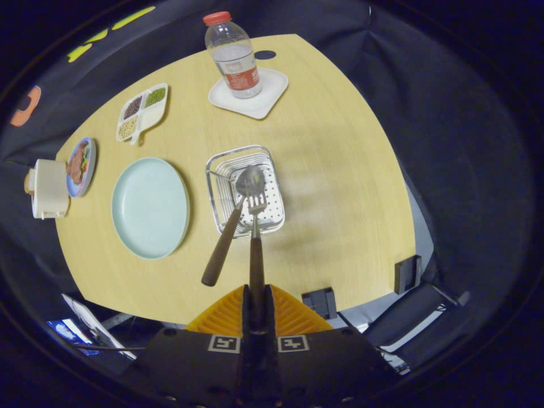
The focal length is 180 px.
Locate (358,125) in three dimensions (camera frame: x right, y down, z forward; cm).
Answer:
(15.9, -16.3, 27.4)

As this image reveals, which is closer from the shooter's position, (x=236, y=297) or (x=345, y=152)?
(x=236, y=297)

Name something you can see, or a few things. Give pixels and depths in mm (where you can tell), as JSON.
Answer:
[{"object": "fork", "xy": [256, 238]}, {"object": "spoon", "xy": [230, 226]}, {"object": "wire cutlery holder", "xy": [220, 170]}, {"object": "white toaster", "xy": [49, 188]}, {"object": "white coaster", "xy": [267, 100], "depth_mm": 279}, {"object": "pale green plate", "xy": [149, 207], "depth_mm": 284}]

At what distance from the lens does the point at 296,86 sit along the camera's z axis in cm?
28.4

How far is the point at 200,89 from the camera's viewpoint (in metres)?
0.296

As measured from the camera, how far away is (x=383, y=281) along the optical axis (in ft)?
0.843

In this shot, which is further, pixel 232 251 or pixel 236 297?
pixel 232 251

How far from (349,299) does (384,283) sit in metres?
0.075

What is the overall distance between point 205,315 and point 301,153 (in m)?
0.271

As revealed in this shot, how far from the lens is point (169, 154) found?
29.1 centimetres

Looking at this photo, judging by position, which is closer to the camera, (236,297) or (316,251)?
(236,297)

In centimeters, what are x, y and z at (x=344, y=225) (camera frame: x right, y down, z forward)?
(11.3, 3.7, 26.8)

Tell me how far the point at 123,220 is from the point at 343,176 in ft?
1.399

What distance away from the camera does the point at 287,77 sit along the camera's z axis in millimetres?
274

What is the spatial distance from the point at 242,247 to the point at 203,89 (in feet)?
1.239

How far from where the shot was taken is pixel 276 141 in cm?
28.2

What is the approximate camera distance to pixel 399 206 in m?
0.264

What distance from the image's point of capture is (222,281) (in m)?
0.277
